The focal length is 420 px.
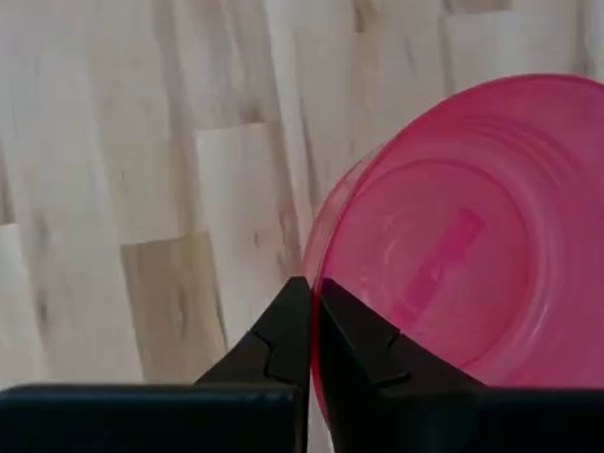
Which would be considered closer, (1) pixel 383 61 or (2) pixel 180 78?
(2) pixel 180 78

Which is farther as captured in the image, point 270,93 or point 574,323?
point 270,93

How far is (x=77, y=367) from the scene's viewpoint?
19.5 centimetres

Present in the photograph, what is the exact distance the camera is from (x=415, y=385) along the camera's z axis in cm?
5.8

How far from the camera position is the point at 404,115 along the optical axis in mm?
224

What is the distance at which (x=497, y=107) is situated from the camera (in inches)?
4.74

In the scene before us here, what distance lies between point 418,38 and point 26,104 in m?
0.195

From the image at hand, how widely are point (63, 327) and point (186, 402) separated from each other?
194 mm

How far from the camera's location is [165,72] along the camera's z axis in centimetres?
19.8

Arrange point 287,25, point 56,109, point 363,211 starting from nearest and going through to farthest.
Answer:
point 363,211, point 56,109, point 287,25

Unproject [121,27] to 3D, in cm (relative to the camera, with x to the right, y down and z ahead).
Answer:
(-8.5, -9.3, 19.3)

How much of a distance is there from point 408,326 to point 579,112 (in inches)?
3.15

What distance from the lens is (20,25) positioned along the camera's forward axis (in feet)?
0.602

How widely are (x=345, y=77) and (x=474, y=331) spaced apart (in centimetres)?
13.6

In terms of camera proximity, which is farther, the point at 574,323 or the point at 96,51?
the point at 96,51

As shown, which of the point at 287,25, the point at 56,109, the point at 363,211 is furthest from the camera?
the point at 287,25

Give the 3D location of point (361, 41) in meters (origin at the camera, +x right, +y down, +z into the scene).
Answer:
(0.030, -0.094, 0.217)

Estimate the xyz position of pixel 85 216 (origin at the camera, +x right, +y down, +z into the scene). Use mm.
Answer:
(-103, -5, 193)

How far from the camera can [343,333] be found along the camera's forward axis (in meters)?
0.075

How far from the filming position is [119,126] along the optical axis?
19.5 centimetres

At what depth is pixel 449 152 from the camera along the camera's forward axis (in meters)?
0.136

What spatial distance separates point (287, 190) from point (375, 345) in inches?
5.84

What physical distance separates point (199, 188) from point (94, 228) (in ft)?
0.176
